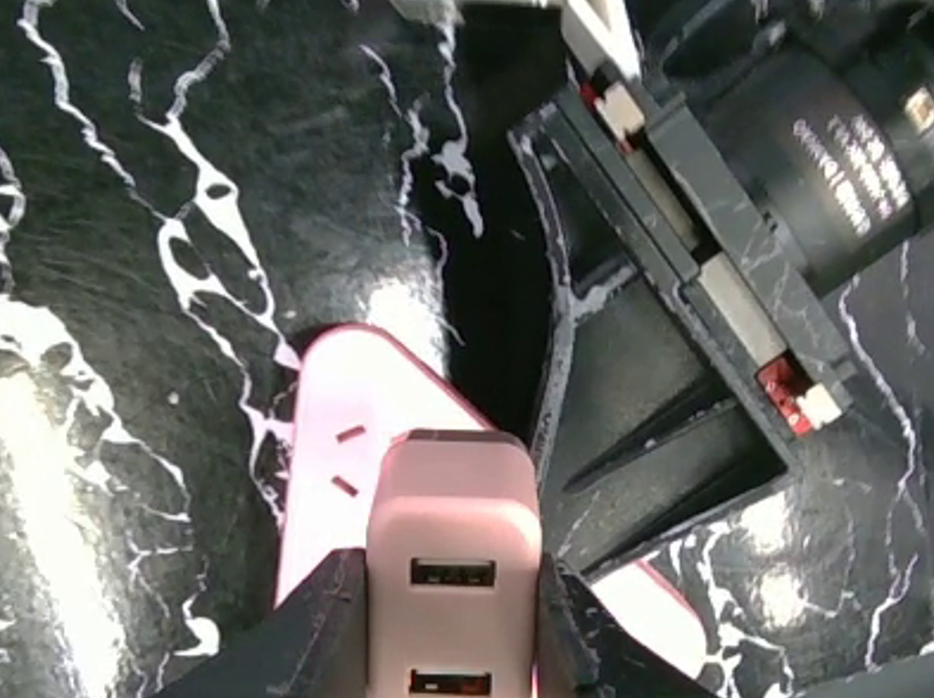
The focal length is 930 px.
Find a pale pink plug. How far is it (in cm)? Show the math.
Position in the image: (450, 618)
Edges: (369, 585), (535, 585)
Apparent span = 535 - 369 = 166 px
Actual span ≈ 2.4 cm
Depth = focal length × actual span / apparent span = 930 × 2.4 / 166 = 13.4 cm
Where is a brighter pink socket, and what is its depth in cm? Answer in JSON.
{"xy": [341, 438], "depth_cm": 23.6}
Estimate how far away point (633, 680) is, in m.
0.094
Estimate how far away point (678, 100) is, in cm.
19.0
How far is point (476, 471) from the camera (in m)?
0.144
